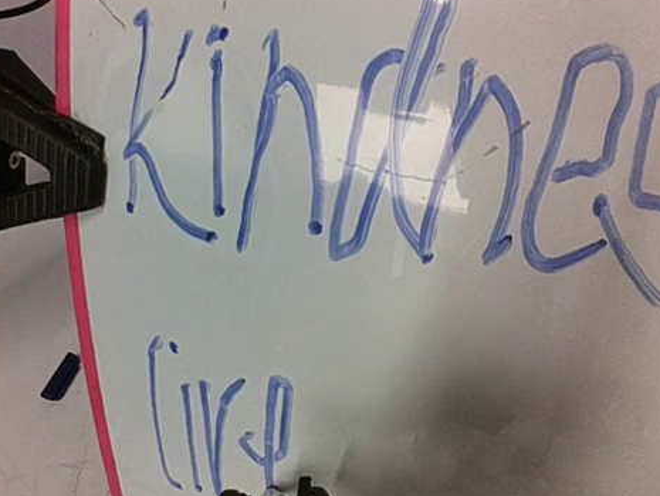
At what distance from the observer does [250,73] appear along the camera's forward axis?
0.356ft

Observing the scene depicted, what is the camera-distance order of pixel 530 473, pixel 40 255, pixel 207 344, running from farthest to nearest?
pixel 40 255 → pixel 207 344 → pixel 530 473

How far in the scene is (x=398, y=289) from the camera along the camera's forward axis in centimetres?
11.0

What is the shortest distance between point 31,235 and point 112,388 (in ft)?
1.405

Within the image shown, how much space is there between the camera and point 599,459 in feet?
0.341

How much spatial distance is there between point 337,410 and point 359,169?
6.2 cm

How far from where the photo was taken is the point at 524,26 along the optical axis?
3.44 inches

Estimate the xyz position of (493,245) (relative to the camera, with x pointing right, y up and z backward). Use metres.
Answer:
(0.035, 0.001, -0.101)

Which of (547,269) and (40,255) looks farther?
(40,255)

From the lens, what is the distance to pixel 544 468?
0.109 m

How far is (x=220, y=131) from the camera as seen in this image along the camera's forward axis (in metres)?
0.115

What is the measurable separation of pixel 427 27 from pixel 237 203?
0.061 m

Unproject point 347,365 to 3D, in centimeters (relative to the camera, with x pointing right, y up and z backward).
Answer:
(0.5, -2.9, -12.0)

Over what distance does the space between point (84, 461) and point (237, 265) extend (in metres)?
0.259

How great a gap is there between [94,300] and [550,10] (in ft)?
0.488

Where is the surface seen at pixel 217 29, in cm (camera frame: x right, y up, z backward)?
(-2.6, 5.3, -10.8)

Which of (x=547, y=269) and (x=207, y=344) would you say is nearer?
(x=547, y=269)

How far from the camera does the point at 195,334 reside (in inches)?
5.23

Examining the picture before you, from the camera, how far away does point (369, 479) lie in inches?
4.99

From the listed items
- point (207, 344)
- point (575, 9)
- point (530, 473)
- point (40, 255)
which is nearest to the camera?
point (575, 9)

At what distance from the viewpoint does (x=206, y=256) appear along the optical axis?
0.410ft

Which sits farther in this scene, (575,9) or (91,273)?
(91,273)

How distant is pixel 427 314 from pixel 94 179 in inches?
3.80
